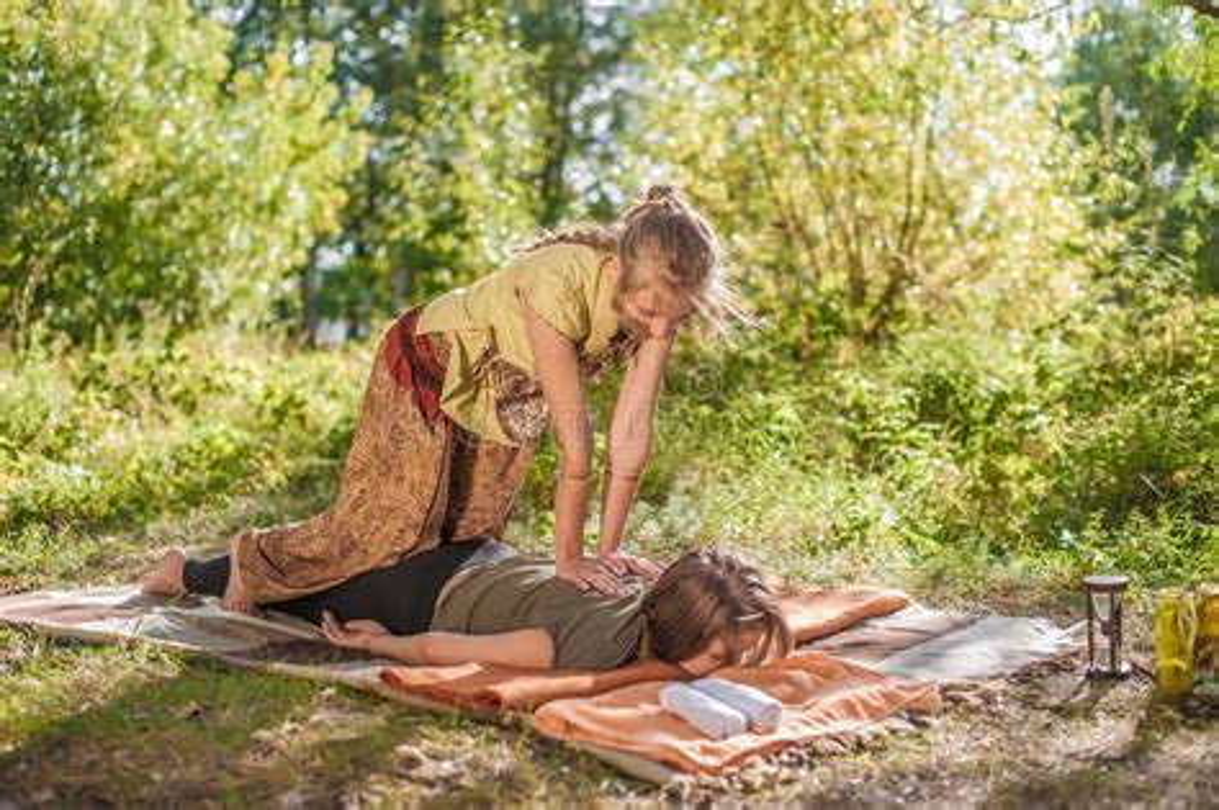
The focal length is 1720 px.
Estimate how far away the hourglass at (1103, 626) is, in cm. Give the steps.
Edge pixels: (1105, 574), (1107, 678)
True size ≈ 25.1 cm
Size in the image = √((1107 - 1105)² + (678 - 574)²) = 104 px
Distance from the camera = focal length · true size / size in the image = 1720 · 25.1 / 104 = 415.1 cm
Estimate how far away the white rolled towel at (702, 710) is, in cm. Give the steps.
Edge pixels: (660, 690), (745, 732)
True size ≈ 19.6 cm
Size in the image = √((745 - 660)² + (732 - 690)²) = 95 px
Distance from the camera = focal length · true size / size in the image = 1720 · 19.6 / 95 = 354.9 cm
